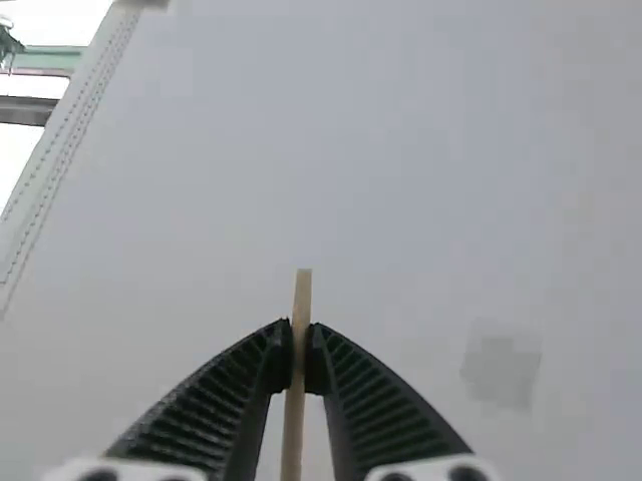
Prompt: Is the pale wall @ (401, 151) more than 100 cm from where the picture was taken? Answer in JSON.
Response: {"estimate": false}

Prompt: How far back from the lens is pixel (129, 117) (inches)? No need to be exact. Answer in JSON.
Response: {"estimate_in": 20}

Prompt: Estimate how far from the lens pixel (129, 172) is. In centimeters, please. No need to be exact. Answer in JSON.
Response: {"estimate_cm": 47}

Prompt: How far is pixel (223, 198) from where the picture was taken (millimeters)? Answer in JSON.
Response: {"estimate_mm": 447}

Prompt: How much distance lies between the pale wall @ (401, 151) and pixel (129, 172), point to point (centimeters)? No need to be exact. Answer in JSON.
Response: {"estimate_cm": 28}

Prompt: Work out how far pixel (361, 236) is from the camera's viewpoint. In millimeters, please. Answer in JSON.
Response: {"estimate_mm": 412}

